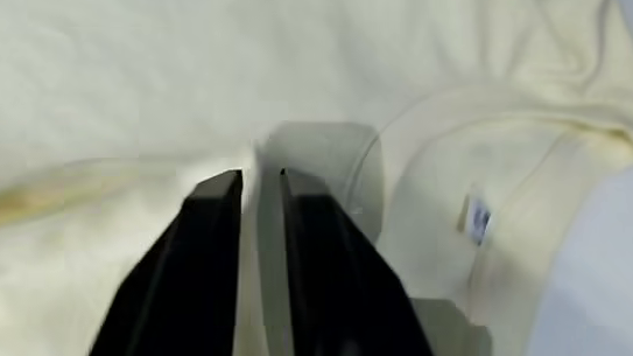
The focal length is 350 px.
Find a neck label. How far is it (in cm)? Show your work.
Location: (476, 220)
Edge pixels: (474, 242), (480, 197)
Apparent span = sqrt((480 - 474)^2 + (242 - 197)^2) = 45 px
Physical span ≈ 1.8 cm
Depth = focal length * physical span / apparent span = 350 * 1.8 / 45 = 14.0 cm
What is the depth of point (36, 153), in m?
0.125
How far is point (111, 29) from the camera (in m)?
0.144
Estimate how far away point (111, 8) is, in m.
0.146
